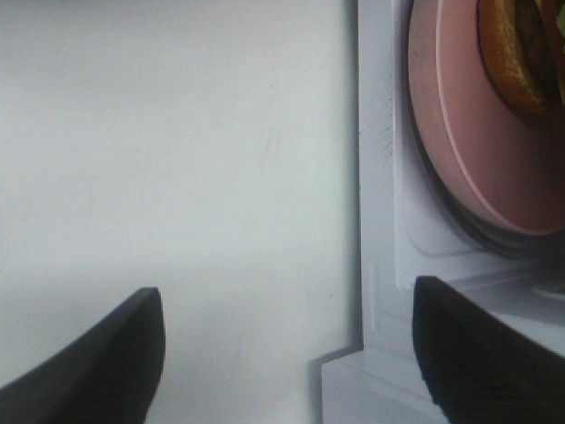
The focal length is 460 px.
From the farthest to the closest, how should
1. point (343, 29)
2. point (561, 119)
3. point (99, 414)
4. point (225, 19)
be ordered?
1. point (561, 119)
2. point (343, 29)
3. point (225, 19)
4. point (99, 414)

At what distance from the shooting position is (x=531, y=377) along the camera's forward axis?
0.261ft

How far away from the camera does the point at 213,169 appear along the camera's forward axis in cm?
24.8

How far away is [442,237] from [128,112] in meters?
0.200

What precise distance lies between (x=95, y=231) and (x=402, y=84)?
0.601ft

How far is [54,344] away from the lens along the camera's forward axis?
83 mm

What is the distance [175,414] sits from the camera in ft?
0.802

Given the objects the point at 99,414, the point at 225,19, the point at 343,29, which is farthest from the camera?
the point at 343,29

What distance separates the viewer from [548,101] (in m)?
0.291

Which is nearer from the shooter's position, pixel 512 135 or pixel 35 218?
pixel 35 218

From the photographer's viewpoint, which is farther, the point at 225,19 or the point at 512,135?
the point at 512,135

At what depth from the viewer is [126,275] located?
0.736ft

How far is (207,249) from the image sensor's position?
0.815ft

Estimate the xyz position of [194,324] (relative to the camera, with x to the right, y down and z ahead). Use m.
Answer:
(-0.047, 0.060, 0.247)

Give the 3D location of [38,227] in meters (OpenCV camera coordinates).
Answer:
(-0.106, 0.006, 0.201)

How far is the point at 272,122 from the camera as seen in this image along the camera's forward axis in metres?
0.269

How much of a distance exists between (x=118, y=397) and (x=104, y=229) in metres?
0.133

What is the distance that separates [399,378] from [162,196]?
0.148m

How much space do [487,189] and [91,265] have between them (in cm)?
23.1

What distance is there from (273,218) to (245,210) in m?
0.020

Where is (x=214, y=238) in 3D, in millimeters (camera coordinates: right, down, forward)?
(-37, 14, 250)

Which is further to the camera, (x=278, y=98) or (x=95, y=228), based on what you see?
(x=278, y=98)

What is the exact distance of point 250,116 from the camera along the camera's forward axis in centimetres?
26.0
